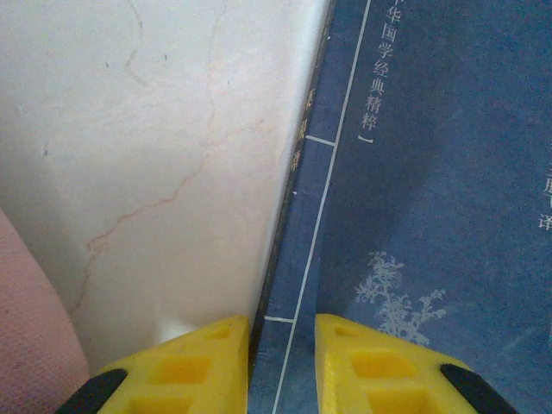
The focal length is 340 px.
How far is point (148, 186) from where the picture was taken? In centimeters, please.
About 8.4 cm.
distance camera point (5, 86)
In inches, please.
About 2.9 in.
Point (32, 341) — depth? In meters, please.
About 0.069 m.
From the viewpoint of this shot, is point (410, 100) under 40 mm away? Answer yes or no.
No.
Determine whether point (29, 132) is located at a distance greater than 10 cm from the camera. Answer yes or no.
No.
